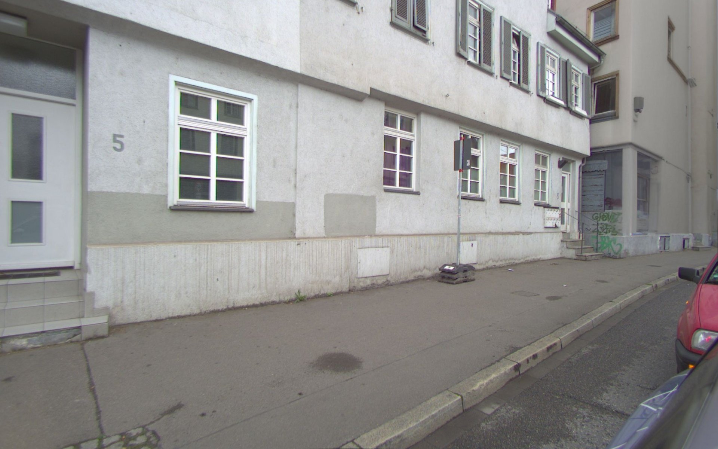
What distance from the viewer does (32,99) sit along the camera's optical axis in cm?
470

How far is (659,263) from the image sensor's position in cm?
1136

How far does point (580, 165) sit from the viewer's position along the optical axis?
1348 cm

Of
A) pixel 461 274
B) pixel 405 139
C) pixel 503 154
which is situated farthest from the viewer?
pixel 503 154

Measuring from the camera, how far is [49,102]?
15.7 ft

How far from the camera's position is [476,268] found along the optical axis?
9237mm

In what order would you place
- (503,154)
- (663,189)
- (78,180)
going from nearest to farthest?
(78,180) → (503,154) → (663,189)

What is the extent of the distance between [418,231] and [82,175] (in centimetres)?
586

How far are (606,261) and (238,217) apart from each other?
1127 cm

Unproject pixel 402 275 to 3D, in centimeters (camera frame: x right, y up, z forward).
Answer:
(98, -107, 750)

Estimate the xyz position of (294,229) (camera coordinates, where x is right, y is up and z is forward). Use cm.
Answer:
(-97, -14, 602)

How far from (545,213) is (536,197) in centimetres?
82

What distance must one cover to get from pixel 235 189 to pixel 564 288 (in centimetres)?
635

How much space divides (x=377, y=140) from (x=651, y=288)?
649cm

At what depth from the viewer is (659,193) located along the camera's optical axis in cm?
1470

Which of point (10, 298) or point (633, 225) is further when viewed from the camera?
point (633, 225)

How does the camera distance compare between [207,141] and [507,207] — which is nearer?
[207,141]

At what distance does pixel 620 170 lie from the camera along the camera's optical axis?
13317 millimetres

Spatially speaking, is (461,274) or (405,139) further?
(405,139)

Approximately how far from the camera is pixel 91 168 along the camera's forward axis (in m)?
4.36

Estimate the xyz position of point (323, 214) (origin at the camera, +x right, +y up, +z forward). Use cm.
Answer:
(-53, 10, 637)

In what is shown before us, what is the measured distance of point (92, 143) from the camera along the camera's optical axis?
435 cm

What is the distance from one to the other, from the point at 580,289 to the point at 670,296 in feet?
6.16
